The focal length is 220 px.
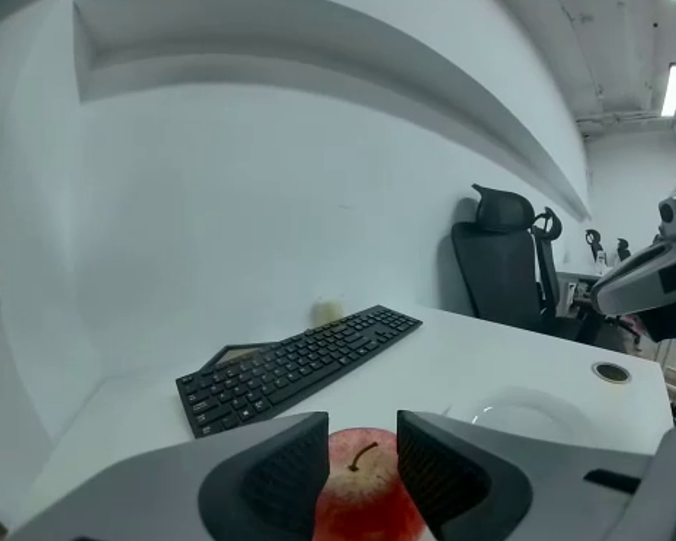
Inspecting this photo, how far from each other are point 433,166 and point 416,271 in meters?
0.354

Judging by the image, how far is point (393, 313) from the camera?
48.9 cm

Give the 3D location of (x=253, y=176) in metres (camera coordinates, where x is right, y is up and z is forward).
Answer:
(-0.172, 0.193, 0.437)

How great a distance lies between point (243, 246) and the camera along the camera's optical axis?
435mm

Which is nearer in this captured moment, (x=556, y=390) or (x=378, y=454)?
(x=378, y=454)

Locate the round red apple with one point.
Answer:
[368, 524]

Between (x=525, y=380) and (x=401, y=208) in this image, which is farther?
(x=401, y=208)

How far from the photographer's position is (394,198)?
1.960 feet

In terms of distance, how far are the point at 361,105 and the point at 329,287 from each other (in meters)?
0.488

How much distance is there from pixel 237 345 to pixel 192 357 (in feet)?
0.317

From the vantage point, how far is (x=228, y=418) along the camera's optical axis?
0.639 ft

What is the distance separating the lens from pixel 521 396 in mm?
181

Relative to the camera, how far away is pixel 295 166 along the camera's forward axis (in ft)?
1.555

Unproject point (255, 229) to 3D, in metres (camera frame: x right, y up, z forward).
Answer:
(-0.168, 0.086, 0.444)

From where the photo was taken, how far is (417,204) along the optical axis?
0.638 metres

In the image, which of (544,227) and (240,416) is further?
(544,227)

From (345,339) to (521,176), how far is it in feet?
4.585

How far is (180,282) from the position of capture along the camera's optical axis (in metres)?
0.383
